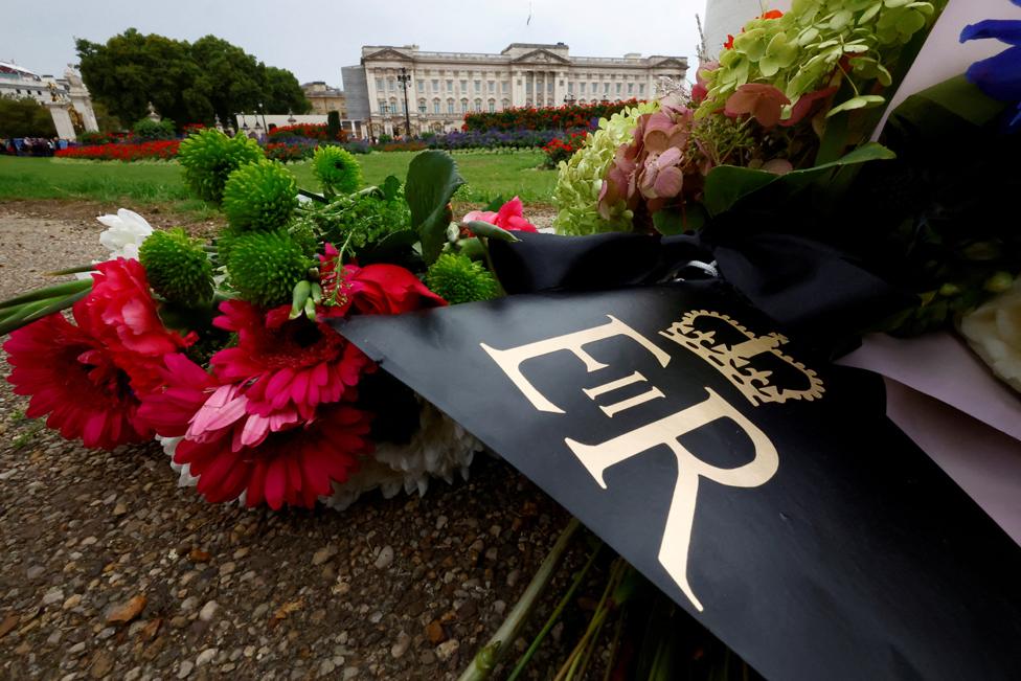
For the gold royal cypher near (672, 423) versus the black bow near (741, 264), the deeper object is the black bow.
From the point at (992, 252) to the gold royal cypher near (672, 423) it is 0.128 m.
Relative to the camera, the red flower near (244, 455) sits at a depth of 0.280 m.
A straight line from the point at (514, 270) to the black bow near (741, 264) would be 0.108 m long.
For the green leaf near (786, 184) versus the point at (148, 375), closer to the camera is the green leaf near (786, 184).
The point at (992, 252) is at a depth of 0.204 m.
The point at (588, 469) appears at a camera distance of 0.176 m.
